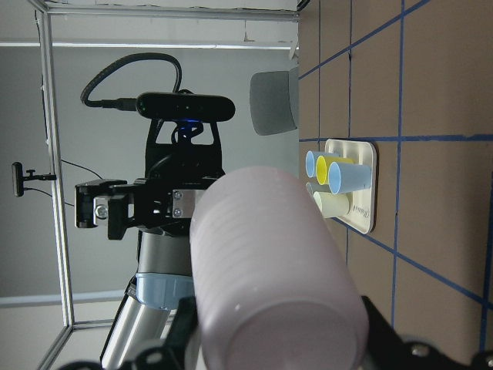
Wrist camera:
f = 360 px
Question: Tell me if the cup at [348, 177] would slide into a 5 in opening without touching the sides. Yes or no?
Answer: Yes.

